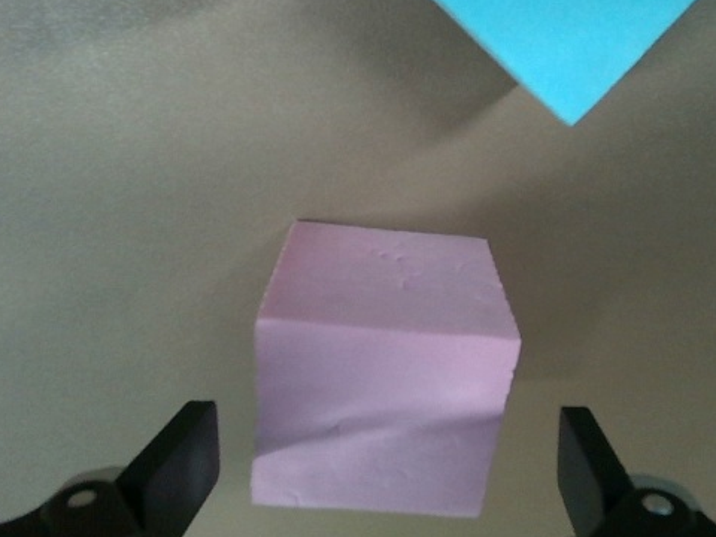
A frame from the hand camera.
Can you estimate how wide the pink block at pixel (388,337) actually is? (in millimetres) 62 mm
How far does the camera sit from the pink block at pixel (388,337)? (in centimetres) 13.7 cm
